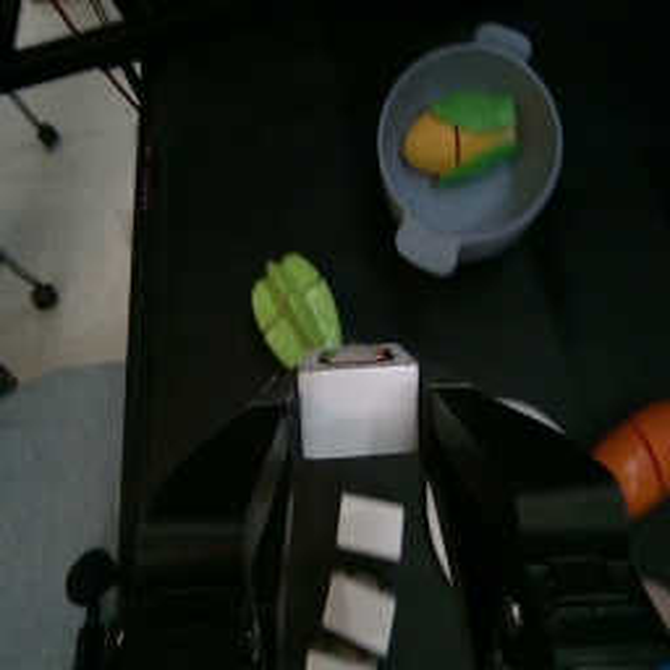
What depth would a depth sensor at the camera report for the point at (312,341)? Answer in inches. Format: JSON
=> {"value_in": 10.8}
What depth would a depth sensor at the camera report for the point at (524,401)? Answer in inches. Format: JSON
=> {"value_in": 10.9}
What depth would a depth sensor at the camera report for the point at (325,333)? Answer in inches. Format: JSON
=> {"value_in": 10.9}
